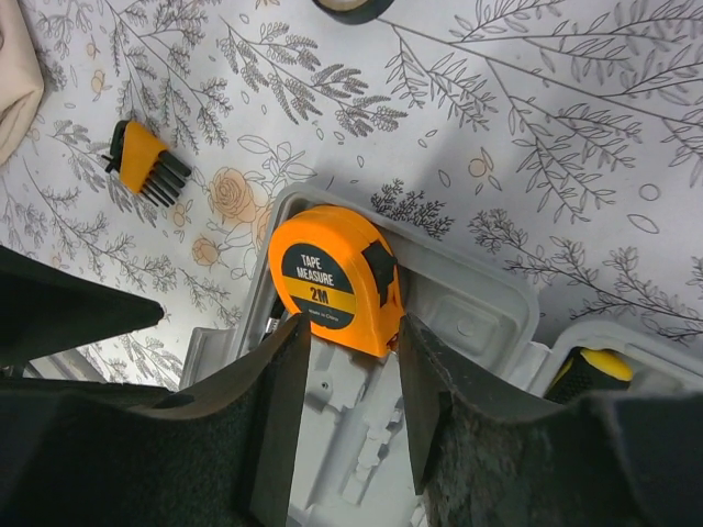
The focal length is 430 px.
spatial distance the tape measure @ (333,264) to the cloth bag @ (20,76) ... 25.6 centimeters
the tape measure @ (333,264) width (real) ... 6.1 centimeters
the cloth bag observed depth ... 26.8 centimeters
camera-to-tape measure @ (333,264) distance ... 16.7 centimeters
